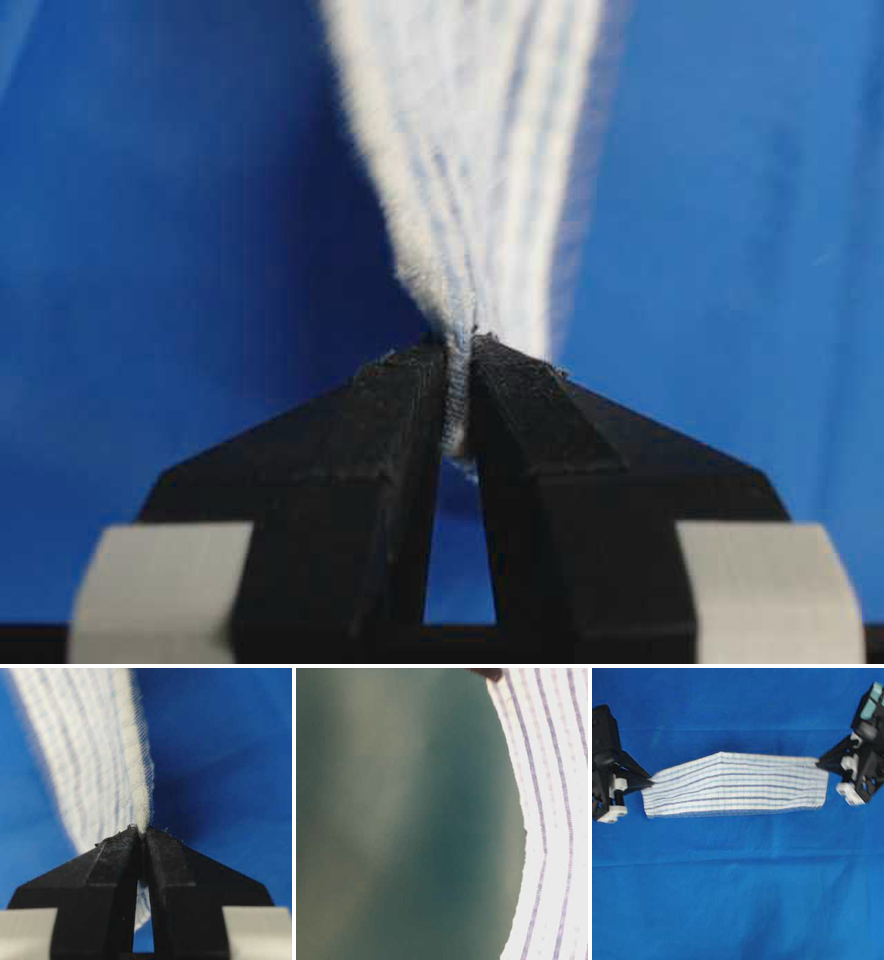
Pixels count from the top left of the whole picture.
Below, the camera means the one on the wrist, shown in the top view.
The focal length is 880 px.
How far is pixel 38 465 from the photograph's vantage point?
0.238m
